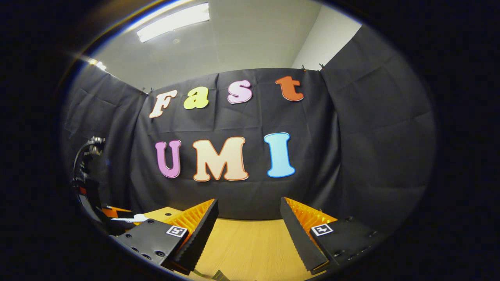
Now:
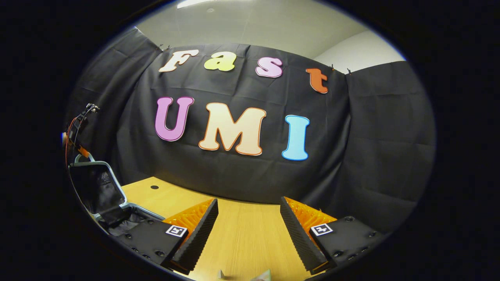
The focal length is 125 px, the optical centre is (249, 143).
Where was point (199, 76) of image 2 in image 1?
[182, 117]
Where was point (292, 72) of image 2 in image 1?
[262, 89]
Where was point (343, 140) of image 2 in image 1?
[335, 142]
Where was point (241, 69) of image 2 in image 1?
[215, 101]
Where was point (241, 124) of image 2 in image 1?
[224, 155]
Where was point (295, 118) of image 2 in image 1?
[273, 136]
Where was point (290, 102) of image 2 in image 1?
[265, 121]
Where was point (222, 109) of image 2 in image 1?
[206, 145]
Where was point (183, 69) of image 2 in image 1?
[168, 112]
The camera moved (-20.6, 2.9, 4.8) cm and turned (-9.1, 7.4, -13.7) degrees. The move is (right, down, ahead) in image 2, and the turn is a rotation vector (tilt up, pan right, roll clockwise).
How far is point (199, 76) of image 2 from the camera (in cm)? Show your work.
Match in image 1: (182, 117)
Lens distortion: too large to triangulate
Depth by eye ≈ 67.9 cm
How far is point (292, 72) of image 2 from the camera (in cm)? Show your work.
Match in image 1: (262, 89)
Lens distortion: too large to triangulate
Depth by eye ≈ 74.3 cm
